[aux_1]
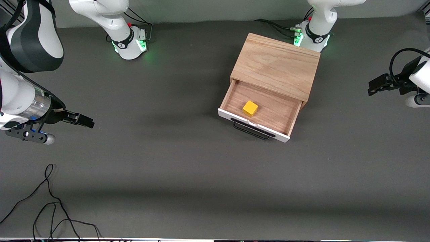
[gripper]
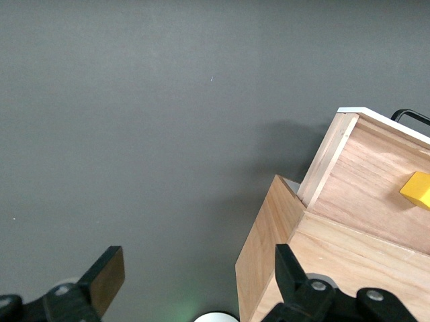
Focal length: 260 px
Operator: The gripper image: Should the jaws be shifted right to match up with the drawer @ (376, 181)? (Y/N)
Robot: Y
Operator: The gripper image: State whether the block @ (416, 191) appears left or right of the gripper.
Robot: Right
